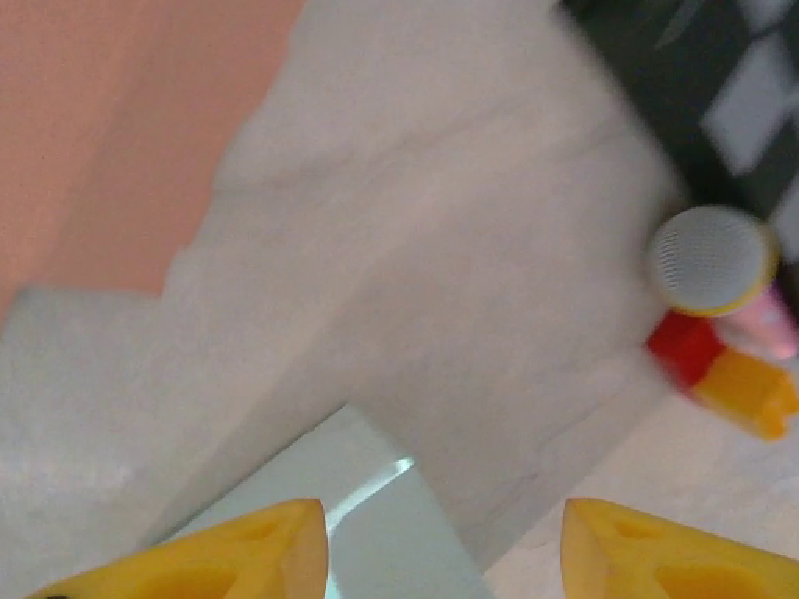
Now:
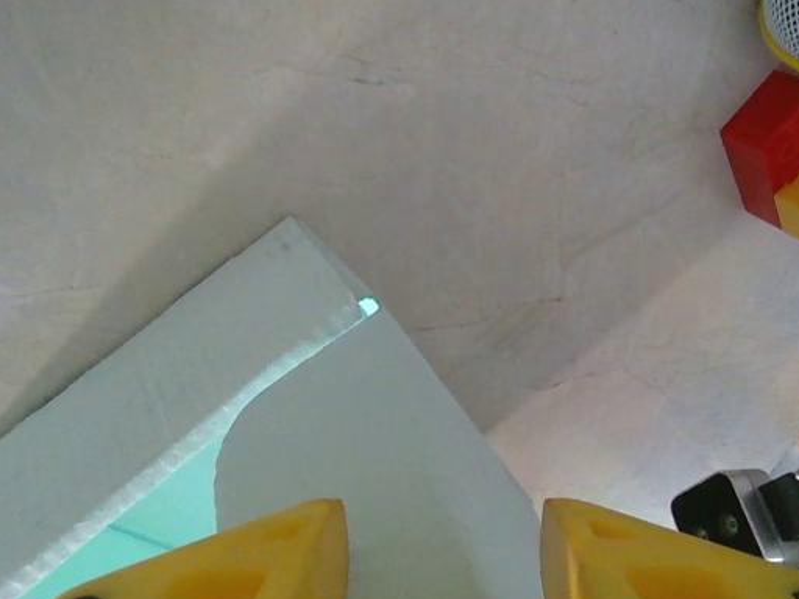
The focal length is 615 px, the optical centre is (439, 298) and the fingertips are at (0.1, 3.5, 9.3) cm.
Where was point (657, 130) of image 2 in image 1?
[595, 350]
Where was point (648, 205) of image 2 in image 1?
[596, 401]
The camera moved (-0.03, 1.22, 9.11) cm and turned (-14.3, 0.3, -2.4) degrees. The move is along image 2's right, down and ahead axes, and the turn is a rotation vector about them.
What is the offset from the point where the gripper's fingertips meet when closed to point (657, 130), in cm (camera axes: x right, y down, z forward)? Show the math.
Same point in image 1: (595, 350)
Lens distortion: small
Without the rotation = (595, 350) rotated by (14.3, -0.3, 2.4) degrees = (594, 202)
Shift in y = 202 - 130 = 72 px
Pixels from centre = 202 - 298 = -96 px
Depth = (focal length · move down - pixels from centre · move ahead) / shift = (615 · 1.22 - (-96) · 9.11) / 72 = (750.3 - (-874.56)) / 72 = 1624.86 / 72 = 22.6 cm
Right of the camera = (x - centre x) · depth / focal length = (657 - 439) · 22.6 / 615 = 8.0 cm
Down from the camera = (y - centre y) · depth / focal length = (130 - 298) · 22.6 / 615 = -6.2 cm
From the fingertips = (right, down, depth) - fingertips = (8.0, -6.2, 22.6) - (0.1, 3.5, 9.3) = (7.9, -9.7, 13.3) cm
Is that point where the fingertips would close? no
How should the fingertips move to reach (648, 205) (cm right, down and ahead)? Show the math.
Same point in image 1: (596, 401)
Lens distortion: small
Without the rotation = (596, 401) rotated by (14.3, -0.3, 2.4) degrees = (590, 253)
Shift in x = 590 - 648 = -58 px
Pixels from centre = 590 - 439 = 151 px
Depth = (focal length · move right - pixels from centre · move ahead) / shift = (615 · (-0.03) - 151 · 9.11) / (-58) = (-18.45 - 1375.61) / (-58) = -1394.06 / (-58) = 24.0 cm
Right of the camera = (x - centre x) · depth / focal length = (648 - 439) · 24.0 / 615 = 8.2 cm
Down from the camera = (y - centre y) · depth / focal length = (205 - 298) · 24.0 / 615 = -3.6 cm
From the fingertips = (right, down, depth) - fingertips = (8.2, -3.6, 24.0) - (0.1, 3.5, 9.3) = (8.1, -7.1, 14.7) cm
Is that point where the fingertips would close? no
